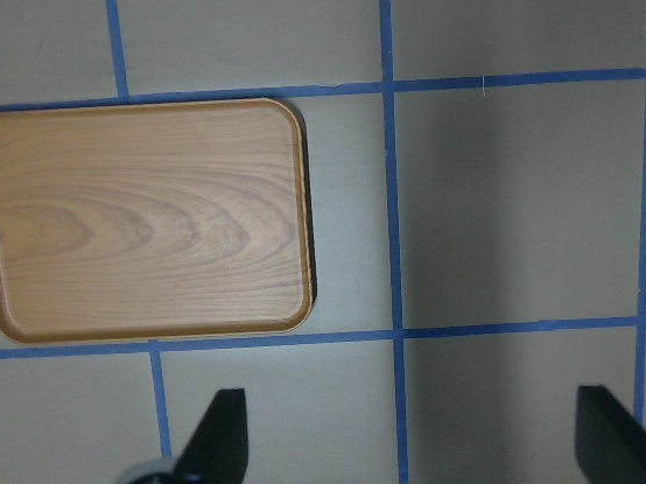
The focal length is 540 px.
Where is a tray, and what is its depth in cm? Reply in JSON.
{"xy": [142, 222], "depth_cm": 51.4}
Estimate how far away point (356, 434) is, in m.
0.55
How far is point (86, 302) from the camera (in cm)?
52.7
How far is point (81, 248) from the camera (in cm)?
51.8
